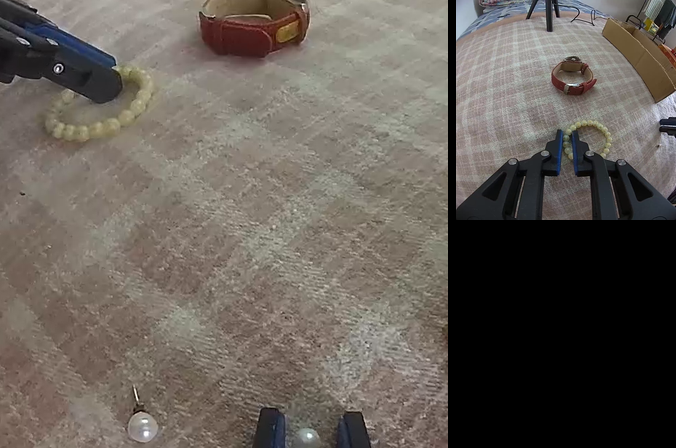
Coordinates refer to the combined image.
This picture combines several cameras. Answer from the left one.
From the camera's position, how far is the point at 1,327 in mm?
150

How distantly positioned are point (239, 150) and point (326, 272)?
2.59 inches

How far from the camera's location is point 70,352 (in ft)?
0.458

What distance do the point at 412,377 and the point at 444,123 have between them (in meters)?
0.118

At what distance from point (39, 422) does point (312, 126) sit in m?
0.154

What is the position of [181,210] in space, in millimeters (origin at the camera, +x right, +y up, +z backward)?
(-16, 5, -167)

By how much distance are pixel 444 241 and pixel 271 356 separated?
0.241ft

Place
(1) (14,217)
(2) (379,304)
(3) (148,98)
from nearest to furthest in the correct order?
1. (2) (379,304)
2. (1) (14,217)
3. (3) (148,98)

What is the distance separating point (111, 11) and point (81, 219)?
0.632 feet

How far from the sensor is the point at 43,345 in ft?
0.468

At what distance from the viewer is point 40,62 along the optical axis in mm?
180

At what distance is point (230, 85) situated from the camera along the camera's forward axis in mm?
210

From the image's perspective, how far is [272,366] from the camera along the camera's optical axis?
127 millimetres

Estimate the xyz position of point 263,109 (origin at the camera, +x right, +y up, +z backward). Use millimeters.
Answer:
(16, 51, -196)

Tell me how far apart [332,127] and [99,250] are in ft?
0.348

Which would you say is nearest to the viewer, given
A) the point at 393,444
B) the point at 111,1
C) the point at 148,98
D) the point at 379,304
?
the point at 393,444

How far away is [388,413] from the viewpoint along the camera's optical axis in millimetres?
113

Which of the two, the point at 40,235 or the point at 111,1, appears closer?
the point at 40,235

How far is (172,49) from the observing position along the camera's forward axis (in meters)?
0.240

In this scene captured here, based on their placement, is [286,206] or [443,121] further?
[443,121]

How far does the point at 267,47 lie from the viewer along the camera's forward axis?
0.708 feet

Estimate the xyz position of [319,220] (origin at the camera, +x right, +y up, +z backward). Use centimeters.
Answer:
(3.3, 0.2, -15.6)
